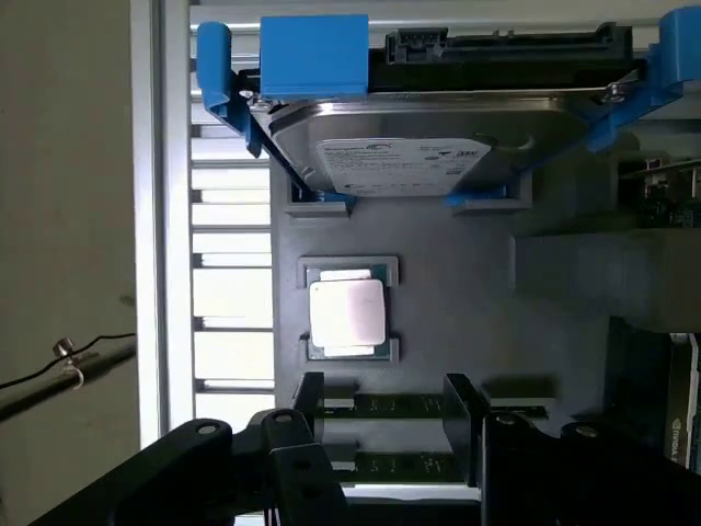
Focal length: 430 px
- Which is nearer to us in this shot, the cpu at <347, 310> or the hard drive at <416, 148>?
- The hard drive.
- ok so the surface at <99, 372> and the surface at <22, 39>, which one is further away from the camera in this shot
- The surface at <22, 39>.
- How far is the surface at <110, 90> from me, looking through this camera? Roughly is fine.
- 112 cm.
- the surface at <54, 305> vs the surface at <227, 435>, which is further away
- The surface at <54, 305>.
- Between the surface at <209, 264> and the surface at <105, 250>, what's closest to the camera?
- The surface at <209, 264>.
